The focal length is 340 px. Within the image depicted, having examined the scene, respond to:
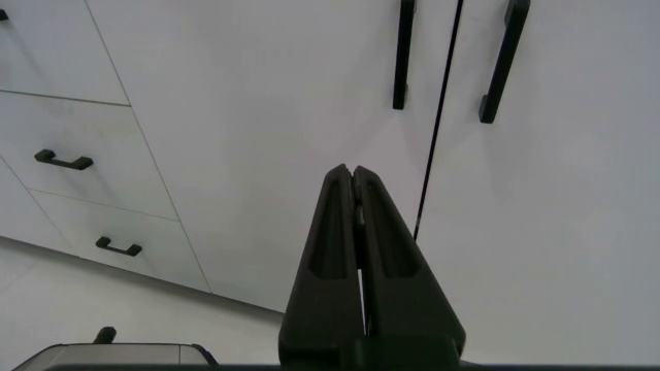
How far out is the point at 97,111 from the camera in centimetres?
47.4

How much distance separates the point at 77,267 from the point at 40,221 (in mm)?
194

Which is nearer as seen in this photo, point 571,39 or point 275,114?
point 571,39

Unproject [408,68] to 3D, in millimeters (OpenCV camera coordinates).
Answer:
(76, -113, 313)

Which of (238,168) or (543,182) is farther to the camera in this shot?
(238,168)

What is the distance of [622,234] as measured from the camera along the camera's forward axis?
1.170ft

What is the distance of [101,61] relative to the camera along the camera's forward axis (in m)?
0.41

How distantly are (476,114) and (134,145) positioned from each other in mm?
465

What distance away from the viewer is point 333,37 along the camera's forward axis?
0.31m

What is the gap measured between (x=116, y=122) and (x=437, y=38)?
1.443 ft

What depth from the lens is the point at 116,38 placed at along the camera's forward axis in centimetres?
38.7

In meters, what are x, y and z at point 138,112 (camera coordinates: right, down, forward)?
(-0.255, -0.104, 0.452)

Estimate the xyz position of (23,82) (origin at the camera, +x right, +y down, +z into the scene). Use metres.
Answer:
(-0.441, -0.155, 0.482)

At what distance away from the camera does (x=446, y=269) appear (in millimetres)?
461

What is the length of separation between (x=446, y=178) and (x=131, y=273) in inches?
32.96

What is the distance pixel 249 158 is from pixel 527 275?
39.0cm

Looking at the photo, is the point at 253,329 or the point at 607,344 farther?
the point at 253,329

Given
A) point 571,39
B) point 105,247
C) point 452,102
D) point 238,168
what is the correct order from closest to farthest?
1. point 571,39
2. point 452,102
3. point 238,168
4. point 105,247

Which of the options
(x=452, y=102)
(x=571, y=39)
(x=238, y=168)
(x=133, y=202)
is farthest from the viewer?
(x=133, y=202)

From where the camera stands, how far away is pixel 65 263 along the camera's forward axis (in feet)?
2.94

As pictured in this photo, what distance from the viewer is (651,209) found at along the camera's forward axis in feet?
1.09

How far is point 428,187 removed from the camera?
389 mm

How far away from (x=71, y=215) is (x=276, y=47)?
62.7 centimetres
